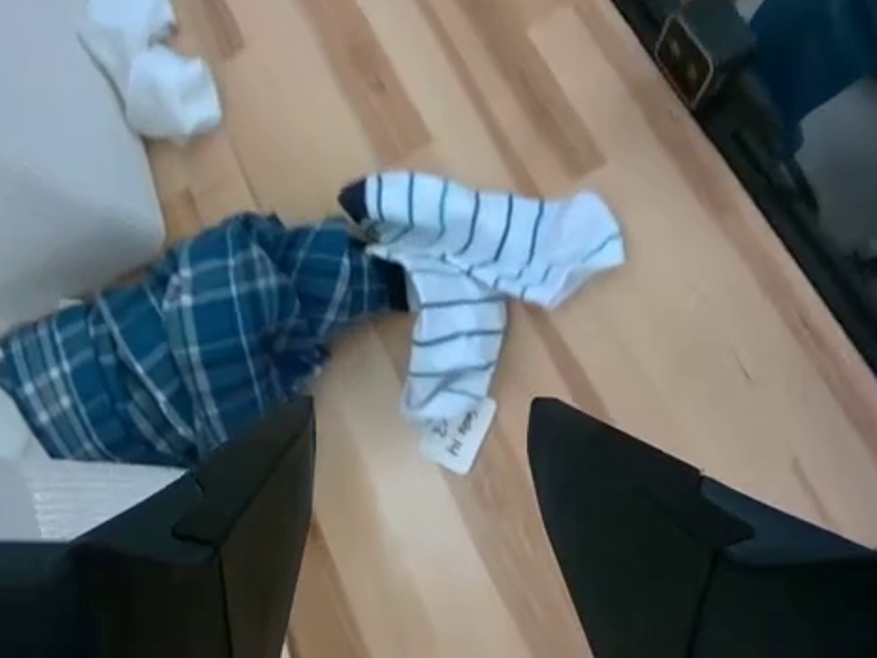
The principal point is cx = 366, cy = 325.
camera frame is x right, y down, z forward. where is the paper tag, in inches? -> (2.0, 2.7, 14.8)
